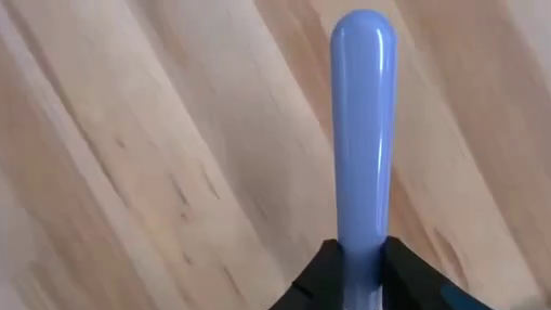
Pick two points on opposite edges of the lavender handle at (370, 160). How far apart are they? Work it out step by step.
Physical size ≈ 1.3 cm
Opposite edges: (336, 160), (390, 160)
Size in pixels = 390 - 336 = 54 px
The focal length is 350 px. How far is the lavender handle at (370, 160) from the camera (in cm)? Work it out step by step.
Depth = focal length · physical size / size in pixels = 350 · 1.3 / 54 = 8.4 cm
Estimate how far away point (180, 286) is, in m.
0.16
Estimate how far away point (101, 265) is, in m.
0.16
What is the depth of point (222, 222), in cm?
15.2
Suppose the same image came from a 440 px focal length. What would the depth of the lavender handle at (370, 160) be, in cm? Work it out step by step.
Depth = focal length · physical size / size in pixels = 440 · 1.3 / 54 = 10.6 cm
